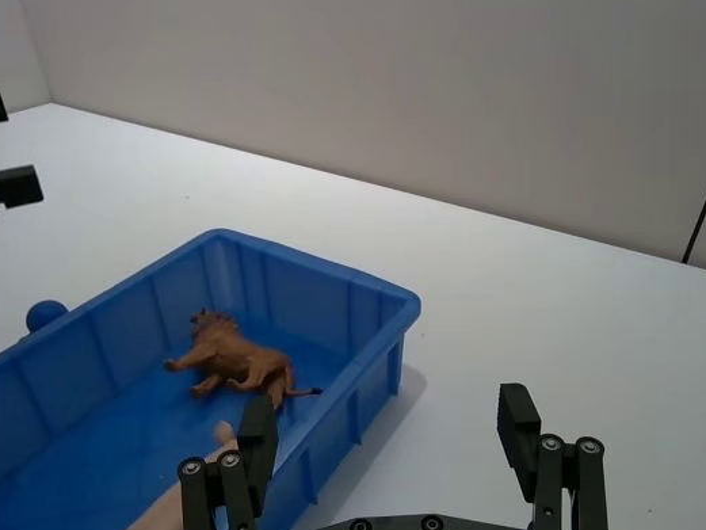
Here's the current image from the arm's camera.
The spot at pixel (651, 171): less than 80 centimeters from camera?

Yes.

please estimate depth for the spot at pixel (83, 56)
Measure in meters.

Depth: 0.817 meters.

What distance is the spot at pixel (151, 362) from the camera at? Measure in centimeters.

Approximately 37.9 centimeters.

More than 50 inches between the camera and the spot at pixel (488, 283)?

No.

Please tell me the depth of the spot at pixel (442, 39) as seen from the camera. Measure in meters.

It's 0.521 meters away.

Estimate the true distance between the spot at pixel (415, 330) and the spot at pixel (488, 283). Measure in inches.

My estimate is 3.7 inches.

